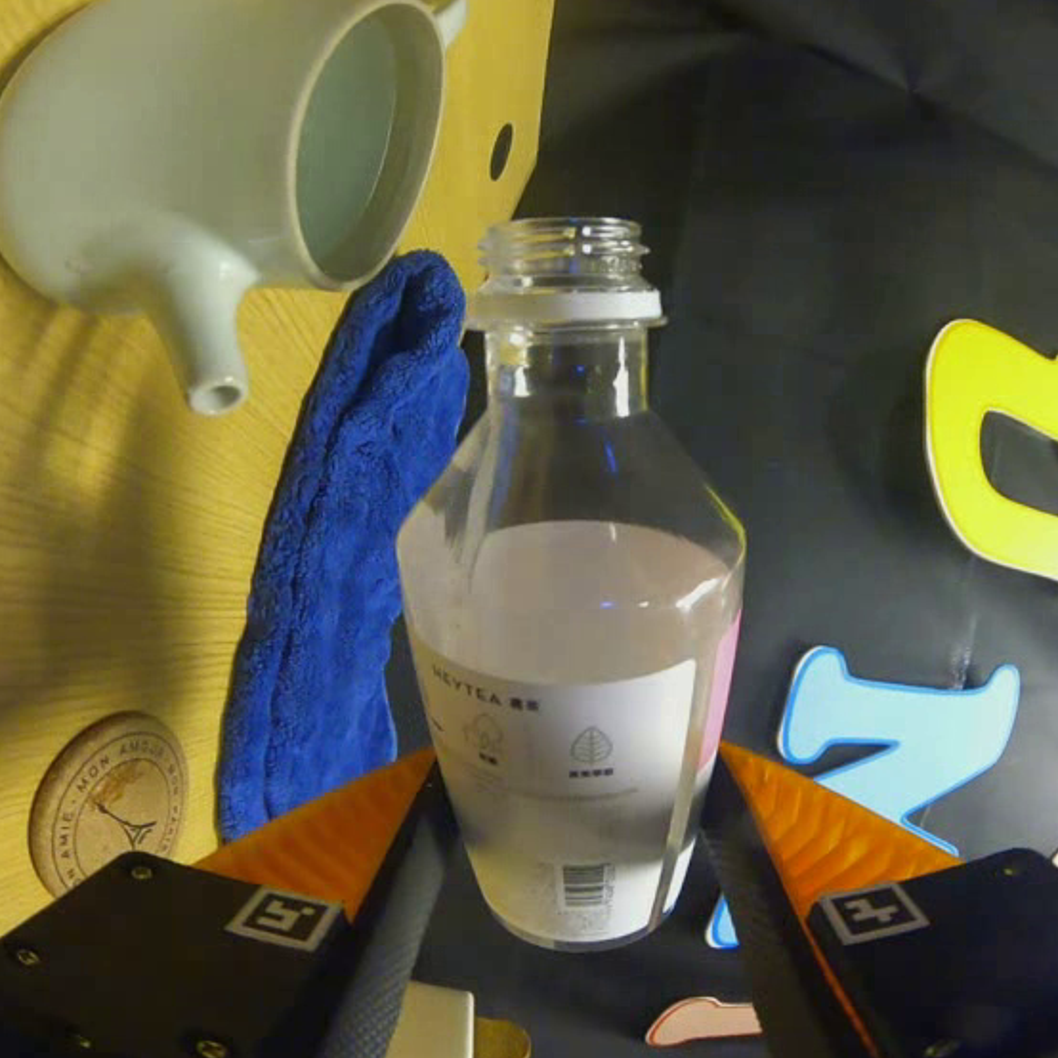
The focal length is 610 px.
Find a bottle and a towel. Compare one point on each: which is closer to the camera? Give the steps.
Bottle: pixel (573, 541), depth ≈ 8.2 cm
Towel: pixel (310, 736), depth ≈ 26.5 cm
Compare the depths: 8.2 < 26.5
Closer to the camera: bottle
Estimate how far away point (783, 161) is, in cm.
64.9
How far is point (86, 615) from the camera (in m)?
0.137
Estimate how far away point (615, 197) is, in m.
0.618
